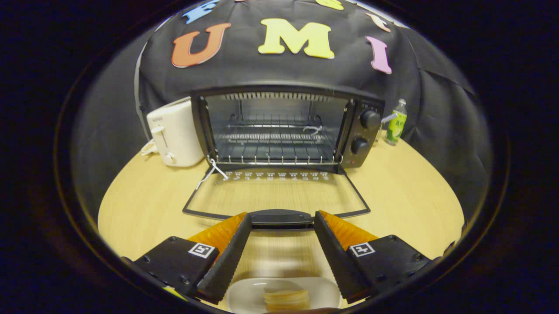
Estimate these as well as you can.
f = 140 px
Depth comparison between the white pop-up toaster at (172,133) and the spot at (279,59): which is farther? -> The more distant is the spot at (279,59).
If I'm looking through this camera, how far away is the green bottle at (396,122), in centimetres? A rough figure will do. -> It's about 38 cm away.
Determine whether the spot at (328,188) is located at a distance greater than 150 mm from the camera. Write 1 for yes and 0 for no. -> 1
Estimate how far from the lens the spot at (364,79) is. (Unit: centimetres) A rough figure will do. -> Its depth is about 51 cm.
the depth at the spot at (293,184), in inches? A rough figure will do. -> Maybe 10 in.
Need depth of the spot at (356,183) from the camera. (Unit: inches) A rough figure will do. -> I'd say 10 in.
